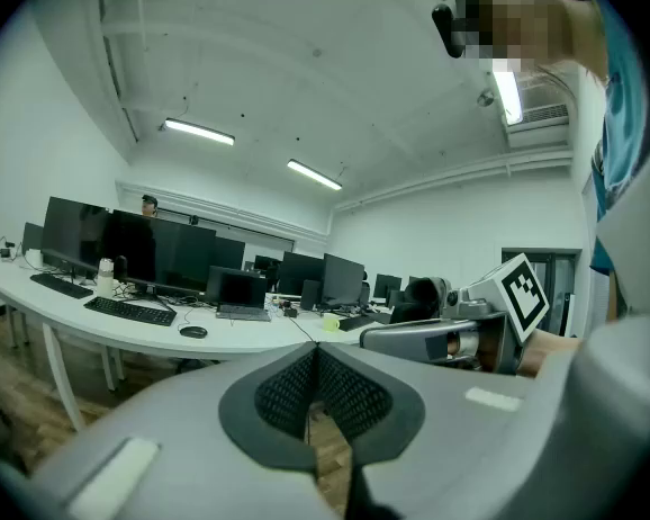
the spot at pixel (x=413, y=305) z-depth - 0.8 m
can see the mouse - 1
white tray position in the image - not found
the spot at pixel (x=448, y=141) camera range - 2.0 m
